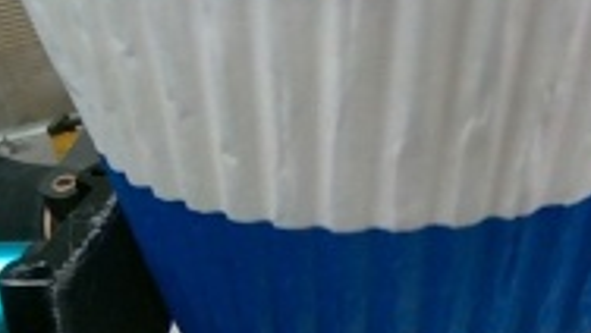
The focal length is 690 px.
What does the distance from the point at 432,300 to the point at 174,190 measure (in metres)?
0.027

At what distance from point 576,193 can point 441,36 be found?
20 mm

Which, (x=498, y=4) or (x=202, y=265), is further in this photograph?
(x=202, y=265)

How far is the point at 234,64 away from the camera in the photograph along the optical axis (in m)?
0.055

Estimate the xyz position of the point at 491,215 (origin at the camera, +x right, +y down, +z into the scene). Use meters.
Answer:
(0.017, 0.004, 0.059)

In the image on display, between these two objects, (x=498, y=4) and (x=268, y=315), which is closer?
(x=498, y=4)

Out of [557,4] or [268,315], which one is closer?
[557,4]

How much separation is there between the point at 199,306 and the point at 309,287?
16 mm

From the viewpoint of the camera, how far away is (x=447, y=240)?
0.198 feet

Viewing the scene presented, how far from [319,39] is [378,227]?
0.018 metres

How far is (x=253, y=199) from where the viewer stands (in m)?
0.062

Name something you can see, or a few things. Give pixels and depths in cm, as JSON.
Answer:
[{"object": "cup", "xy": [422, 168], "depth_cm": 5.7}]

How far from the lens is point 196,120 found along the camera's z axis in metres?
0.060

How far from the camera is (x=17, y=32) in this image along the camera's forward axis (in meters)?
2.645

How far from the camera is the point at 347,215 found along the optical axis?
60mm

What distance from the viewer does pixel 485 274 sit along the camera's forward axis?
62 mm

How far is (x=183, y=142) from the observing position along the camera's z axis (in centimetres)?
6.2

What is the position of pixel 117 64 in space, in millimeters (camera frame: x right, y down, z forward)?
(-15, -9, 61)
